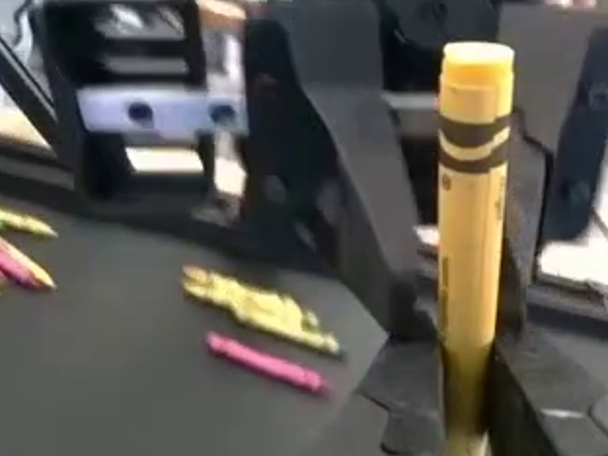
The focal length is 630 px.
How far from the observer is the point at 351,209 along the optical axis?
0.119 metres

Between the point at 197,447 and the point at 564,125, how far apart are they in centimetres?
29.0

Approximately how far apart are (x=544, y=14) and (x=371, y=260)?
2.87 inches

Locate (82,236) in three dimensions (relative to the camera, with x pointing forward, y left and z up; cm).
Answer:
(54.3, 17.5, -0.7)

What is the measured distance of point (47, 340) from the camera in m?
0.417

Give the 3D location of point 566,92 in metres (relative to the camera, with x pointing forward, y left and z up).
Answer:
(0.130, -0.056, 0.029)

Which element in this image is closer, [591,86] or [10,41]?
[591,86]

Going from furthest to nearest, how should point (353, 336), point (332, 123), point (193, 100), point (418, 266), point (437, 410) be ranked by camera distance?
point (353, 336) → point (193, 100) → point (332, 123) → point (418, 266) → point (437, 410)

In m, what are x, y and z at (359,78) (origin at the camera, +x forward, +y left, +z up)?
(0.136, -0.012, 0.032)

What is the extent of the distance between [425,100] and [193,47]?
6.1cm

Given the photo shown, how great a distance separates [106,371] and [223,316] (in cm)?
9.7

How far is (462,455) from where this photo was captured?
0.327ft

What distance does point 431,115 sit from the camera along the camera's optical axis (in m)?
0.142

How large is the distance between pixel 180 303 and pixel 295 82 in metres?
0.363

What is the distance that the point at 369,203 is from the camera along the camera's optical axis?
0.372 feet

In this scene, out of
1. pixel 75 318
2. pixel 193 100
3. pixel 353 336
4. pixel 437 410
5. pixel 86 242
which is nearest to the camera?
pixel 437 410

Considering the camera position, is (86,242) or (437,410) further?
(86,242)

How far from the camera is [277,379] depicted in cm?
42.0

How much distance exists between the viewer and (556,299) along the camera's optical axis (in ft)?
1.848

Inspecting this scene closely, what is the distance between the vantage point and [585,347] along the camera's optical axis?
524mm

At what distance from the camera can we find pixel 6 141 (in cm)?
62.4

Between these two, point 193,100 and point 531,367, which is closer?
point 531,367

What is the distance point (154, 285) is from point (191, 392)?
12.3 centimetres
